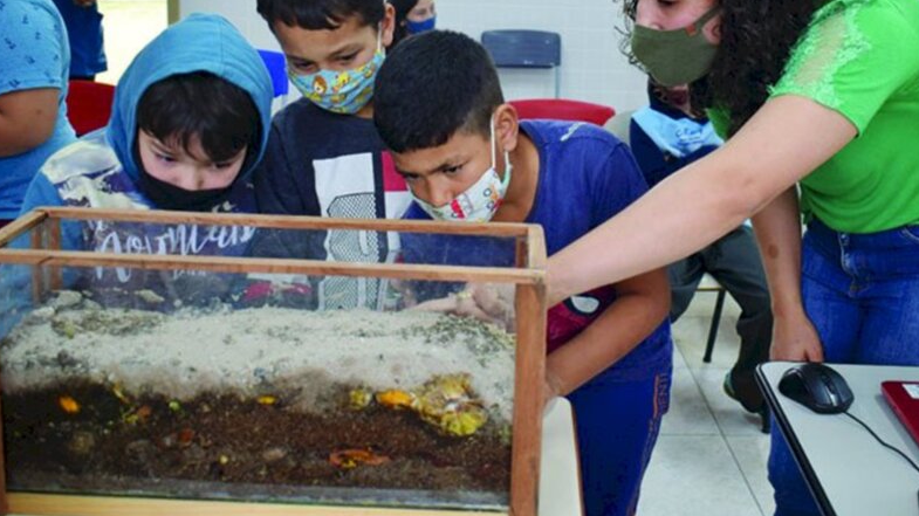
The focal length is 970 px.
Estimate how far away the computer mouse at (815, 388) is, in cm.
125.5
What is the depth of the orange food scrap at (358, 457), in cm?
90.1
